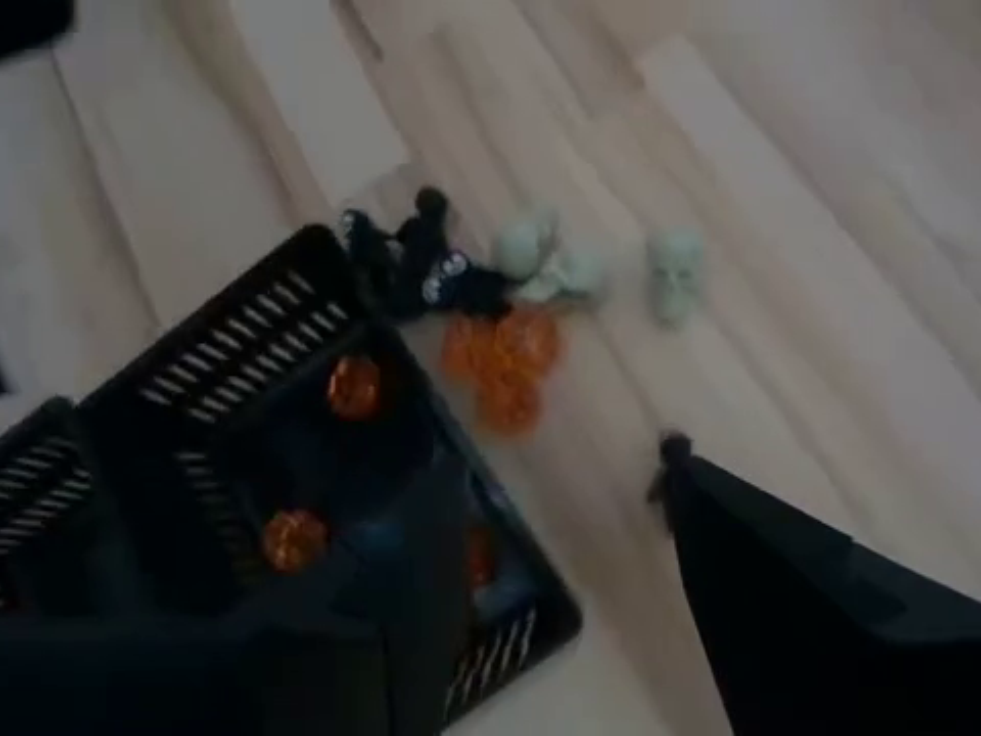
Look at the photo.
fingertip distance (the black basket at column 5, row 544):
27.2 cm
